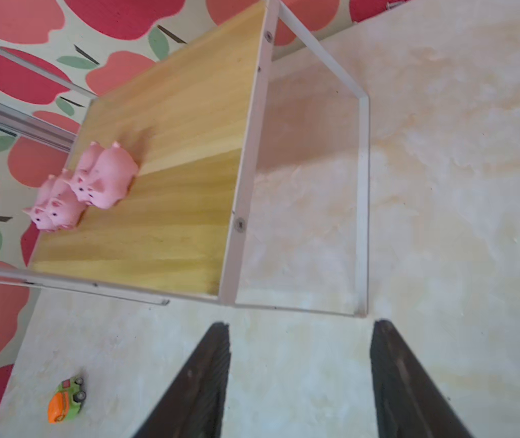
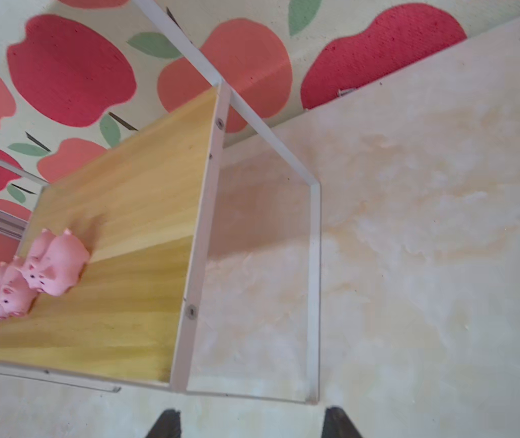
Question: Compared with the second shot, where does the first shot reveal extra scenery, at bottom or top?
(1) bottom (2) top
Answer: 1

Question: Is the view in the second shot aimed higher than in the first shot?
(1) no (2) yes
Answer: 2

